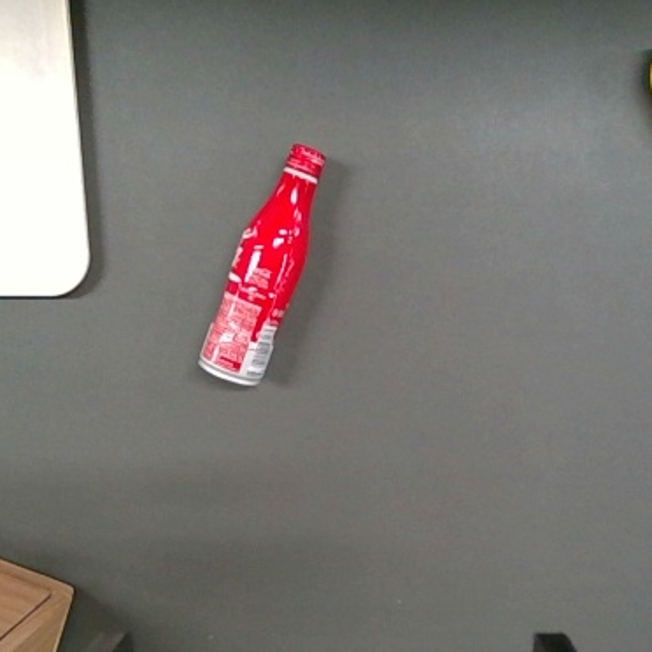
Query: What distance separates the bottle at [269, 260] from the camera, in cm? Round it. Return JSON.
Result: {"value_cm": 52}
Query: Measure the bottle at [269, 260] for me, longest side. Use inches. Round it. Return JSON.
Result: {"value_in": 8}
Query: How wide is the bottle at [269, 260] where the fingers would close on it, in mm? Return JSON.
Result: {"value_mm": 49}
